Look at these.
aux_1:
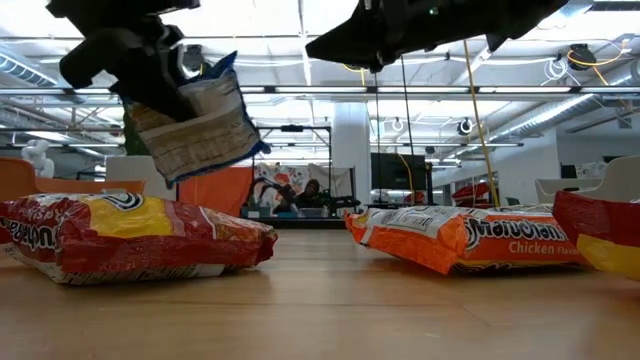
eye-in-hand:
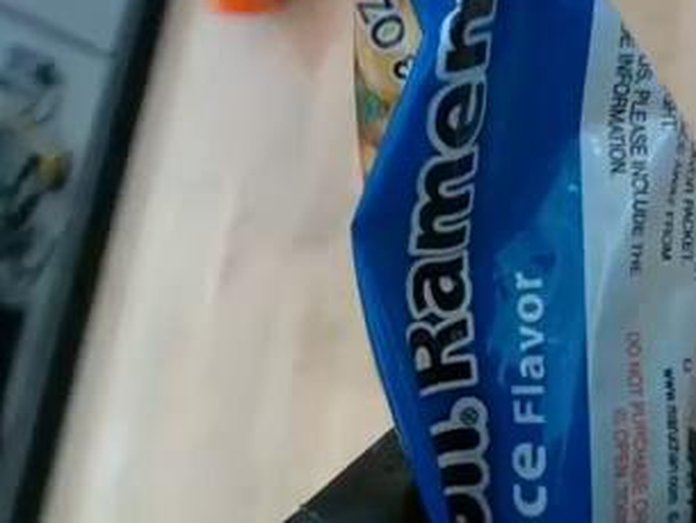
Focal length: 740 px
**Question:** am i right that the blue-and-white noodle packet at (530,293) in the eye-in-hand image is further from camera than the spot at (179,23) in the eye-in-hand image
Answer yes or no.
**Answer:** No

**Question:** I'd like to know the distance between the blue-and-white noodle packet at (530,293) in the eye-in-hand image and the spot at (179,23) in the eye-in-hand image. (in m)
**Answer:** 0.479

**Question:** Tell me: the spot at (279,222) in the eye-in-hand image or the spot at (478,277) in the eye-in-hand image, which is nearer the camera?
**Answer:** spot at (478,277) in the eye-in-hand image

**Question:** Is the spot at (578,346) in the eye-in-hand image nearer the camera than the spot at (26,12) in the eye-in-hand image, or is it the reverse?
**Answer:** spot at (578,346) in the eye-in-hand image

